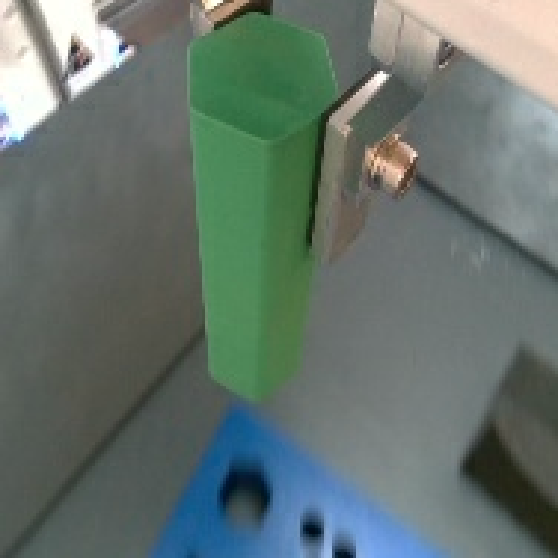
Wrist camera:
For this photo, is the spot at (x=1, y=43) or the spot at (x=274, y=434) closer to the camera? spot at (x=274, y=434)
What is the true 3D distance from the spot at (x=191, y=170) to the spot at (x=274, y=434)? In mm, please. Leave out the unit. 216
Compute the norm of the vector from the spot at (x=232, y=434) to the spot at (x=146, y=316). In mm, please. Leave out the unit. 128
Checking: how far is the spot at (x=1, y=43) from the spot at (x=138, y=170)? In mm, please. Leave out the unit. 219
